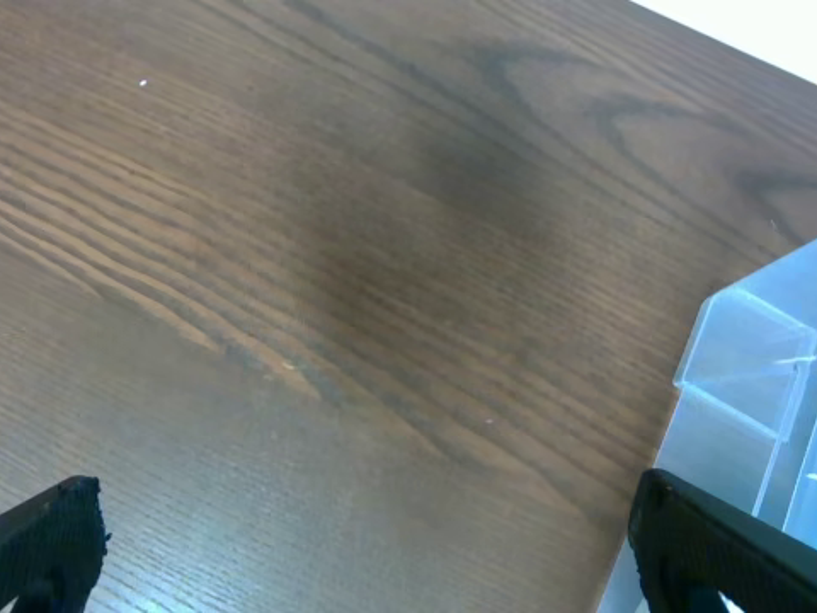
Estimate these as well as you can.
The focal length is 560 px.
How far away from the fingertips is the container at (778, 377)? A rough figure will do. ~0.35 m
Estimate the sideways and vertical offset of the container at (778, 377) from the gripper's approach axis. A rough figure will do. right: 0.26 m; down: 0.11 m
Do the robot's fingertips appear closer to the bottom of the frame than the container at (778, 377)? yes
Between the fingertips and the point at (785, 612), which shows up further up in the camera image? the fingertips
